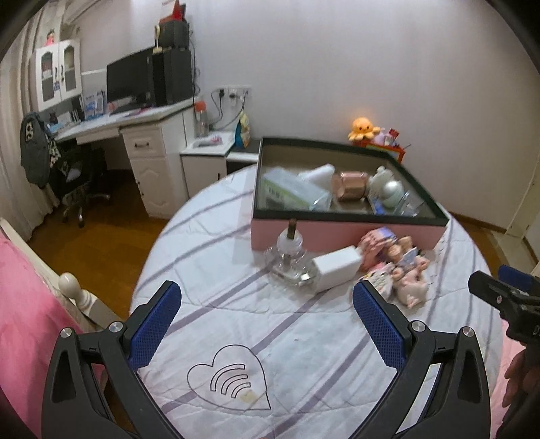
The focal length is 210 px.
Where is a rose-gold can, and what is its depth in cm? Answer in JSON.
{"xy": [349, 185], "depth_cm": 30.0}
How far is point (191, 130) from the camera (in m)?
1.236
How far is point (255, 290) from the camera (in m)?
0.200
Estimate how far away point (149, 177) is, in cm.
111.8
